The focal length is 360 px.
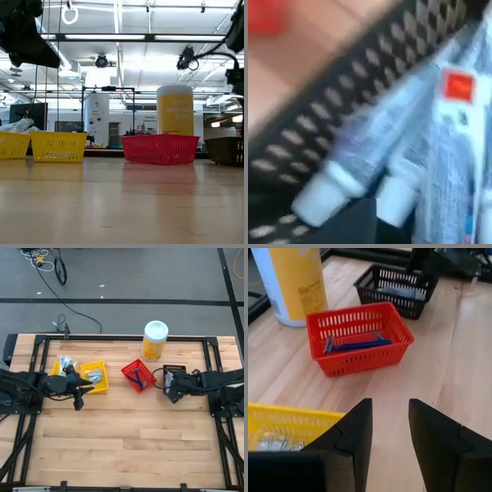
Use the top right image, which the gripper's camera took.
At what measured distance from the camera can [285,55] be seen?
0.604 ft

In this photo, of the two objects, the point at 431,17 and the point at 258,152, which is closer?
the point at 258,152

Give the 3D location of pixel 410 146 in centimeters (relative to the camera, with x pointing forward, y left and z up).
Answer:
(13.2, -1.5, -0.9)

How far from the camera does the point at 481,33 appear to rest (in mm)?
143

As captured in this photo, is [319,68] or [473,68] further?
[319,68]

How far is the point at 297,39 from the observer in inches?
7.33

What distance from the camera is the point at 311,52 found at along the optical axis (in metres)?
0.18

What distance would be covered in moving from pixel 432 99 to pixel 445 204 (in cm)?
4.0

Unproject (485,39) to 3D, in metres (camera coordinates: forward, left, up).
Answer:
(0.142, -0.046, 0.033)

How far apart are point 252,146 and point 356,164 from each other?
34 mm

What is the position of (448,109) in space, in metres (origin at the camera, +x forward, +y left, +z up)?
(0.134, -0.030, 0.005)

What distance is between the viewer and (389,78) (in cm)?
14.4

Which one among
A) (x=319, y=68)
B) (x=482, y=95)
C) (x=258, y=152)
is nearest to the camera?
(x=258, y=152)

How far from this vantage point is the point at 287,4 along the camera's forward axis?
0.626 ft

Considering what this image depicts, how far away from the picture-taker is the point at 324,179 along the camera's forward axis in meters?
0.13

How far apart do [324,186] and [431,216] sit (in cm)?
4.2

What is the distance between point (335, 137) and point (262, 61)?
2.64 inches

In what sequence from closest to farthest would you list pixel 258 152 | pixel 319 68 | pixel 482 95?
pixel 258 152 < pixel 482 95 < pixel 319 68

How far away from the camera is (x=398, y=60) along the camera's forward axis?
0.14 m

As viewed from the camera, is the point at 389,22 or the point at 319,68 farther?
the point at 319,68

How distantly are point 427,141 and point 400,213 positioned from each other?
0.03m

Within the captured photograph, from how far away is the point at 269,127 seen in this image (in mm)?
118

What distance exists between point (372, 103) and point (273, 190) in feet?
0.16
